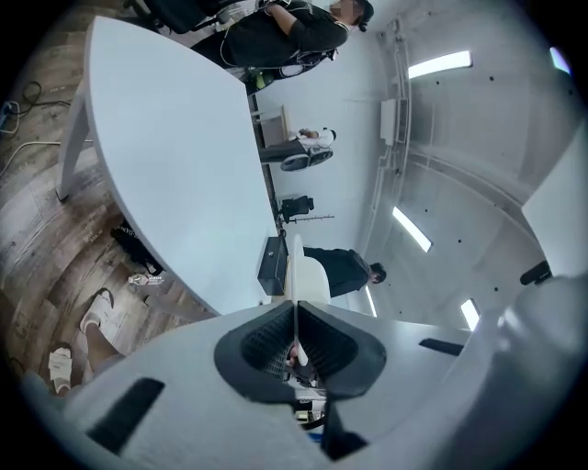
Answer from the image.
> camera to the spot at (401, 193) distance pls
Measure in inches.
Roughly 121 in.
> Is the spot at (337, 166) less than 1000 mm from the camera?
No.
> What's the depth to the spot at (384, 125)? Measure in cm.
Roughly 226 cm.
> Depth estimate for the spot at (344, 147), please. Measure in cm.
Roughly 287 cm.
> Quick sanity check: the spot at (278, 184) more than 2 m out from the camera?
Yes.
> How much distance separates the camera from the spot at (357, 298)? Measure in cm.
Roughly 485 cm.
